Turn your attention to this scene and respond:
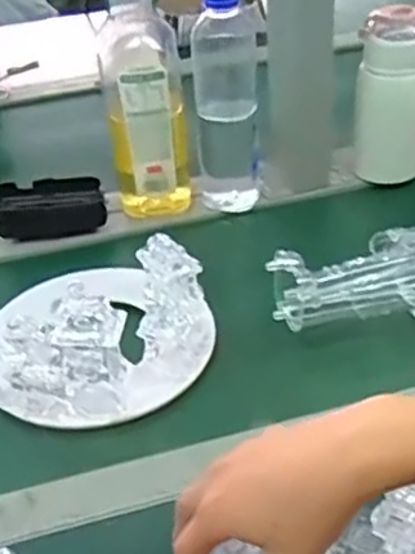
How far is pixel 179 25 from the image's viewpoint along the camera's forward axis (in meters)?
1.19

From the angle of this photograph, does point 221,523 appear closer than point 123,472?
Yes

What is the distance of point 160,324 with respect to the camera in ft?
1.83

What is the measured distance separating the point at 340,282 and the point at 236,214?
0.685 ft

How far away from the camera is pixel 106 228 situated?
771 mm

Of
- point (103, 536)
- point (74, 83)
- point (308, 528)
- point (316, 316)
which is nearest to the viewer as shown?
point (308, 528)

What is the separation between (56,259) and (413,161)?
0.39 metres

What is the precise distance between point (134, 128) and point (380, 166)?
0.28 metres

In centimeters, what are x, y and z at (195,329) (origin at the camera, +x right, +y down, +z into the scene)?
(-1.0, 4.2, 59.9)

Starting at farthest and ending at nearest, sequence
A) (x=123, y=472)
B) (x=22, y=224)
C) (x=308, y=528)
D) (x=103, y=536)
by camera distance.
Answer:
(x=22, y=224) > (x=123, y=472) > (x=103, y=536) > (x=308, y=528)

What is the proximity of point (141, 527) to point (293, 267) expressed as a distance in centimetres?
23.2

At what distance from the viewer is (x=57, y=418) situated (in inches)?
21.97

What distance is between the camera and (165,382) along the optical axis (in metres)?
0.58

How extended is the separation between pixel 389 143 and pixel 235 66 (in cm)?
19.0

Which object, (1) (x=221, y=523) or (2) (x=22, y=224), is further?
(2) (x=22, y=224)

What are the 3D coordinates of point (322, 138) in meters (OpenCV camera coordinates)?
(0.122, -0.145, 0.816)

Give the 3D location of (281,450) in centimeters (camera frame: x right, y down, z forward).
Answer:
(3.4, 8.1, 34.5)

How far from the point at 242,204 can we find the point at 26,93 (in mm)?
433

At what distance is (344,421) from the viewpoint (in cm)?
33.6

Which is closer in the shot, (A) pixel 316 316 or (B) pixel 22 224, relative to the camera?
(A) pixel 316 316

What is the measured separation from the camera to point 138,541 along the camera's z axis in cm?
46.6

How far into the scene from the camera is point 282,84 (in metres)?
0.78

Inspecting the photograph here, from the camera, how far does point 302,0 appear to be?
719 millimetres
